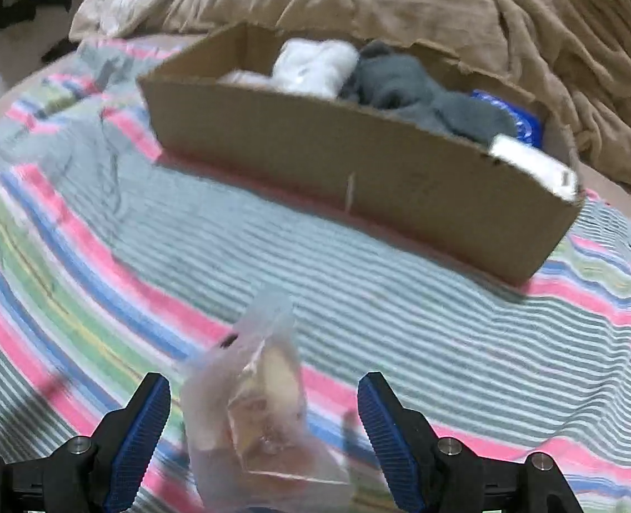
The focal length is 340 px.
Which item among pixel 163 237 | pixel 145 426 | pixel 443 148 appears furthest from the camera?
pixel 163 237

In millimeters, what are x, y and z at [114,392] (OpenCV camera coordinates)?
(-98, 67, 138)

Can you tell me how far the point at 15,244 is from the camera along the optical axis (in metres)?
0.142

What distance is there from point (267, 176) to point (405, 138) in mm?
89

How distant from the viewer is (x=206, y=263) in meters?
0.167

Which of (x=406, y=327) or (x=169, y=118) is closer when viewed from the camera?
(x=406, y=327)

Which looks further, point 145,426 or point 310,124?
point 310,124

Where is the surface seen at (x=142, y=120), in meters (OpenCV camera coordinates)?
(-0.130, -0.110, 0.227)

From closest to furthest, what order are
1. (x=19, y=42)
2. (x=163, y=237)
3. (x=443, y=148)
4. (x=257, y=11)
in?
(x=443, y=148) < (x=163, y=237) < (x=257, y=11) < (x=19, y=42)

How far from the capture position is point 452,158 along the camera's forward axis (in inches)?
5.28

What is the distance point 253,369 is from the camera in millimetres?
117

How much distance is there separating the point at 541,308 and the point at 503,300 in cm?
2.5

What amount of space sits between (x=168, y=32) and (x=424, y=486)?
0.717 metres

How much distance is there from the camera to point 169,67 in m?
0.190

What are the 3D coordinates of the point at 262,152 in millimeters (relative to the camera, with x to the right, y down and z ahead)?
(-28, -58, 183)

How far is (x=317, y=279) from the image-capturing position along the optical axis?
164 millimetres

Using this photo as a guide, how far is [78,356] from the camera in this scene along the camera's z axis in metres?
0.140

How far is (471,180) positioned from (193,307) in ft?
0.474

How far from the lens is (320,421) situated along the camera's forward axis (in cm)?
13.7

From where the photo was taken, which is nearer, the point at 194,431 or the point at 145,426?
the point at 145,426

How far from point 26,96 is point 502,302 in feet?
1.635

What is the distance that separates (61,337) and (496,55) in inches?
20.08

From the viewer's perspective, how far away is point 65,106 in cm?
28.8
